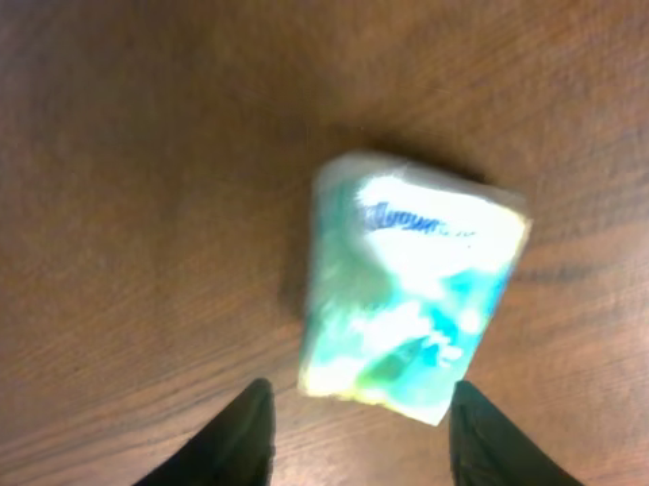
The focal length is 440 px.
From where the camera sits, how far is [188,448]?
0.07m

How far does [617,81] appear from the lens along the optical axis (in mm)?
115

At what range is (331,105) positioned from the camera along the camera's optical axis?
147mm

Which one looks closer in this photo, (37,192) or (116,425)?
(37,192)

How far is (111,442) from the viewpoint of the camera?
23.8 centimetres

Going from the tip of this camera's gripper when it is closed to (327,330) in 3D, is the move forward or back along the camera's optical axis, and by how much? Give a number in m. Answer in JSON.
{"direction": "forward", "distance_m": 0.056}

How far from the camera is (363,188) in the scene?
0.414ft

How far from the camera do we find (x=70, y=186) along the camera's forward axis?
0.647 ft

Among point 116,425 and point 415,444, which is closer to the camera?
point 415,444

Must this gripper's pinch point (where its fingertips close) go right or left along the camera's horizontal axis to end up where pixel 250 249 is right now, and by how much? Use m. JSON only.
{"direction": "left", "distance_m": 0.036}

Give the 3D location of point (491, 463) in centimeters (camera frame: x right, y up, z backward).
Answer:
(2.5, -3.3, -6.4)

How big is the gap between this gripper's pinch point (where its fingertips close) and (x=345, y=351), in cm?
5.5

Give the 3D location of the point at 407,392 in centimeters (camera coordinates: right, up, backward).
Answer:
(2.9, -5.1, -14.8)

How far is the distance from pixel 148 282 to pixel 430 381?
0.13 metres

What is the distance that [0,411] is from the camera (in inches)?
10.44

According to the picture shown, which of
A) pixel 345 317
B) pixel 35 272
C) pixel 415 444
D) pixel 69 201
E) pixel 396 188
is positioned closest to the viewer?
pixel 396 188

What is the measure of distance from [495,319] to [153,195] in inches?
5.54

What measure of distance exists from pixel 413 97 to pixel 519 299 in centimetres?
7.5

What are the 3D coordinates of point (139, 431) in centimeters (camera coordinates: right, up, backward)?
(-9.2, -9.5, -22.8)

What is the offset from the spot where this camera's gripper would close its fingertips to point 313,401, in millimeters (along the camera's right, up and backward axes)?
(-12, -32, -90)

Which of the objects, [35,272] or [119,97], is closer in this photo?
[119,97]

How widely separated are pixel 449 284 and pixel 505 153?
0.04m

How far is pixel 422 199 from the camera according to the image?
122mm

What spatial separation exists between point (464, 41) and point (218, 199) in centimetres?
10.4

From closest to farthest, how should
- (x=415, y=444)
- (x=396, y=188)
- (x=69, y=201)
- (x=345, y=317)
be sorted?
1. (x=396, y=188)
2. (x=345, y=317)
3. (x=415, y=444)
4. (x=69, y=201)

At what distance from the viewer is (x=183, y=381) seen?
0.680 feet

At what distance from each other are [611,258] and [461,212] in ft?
0.17
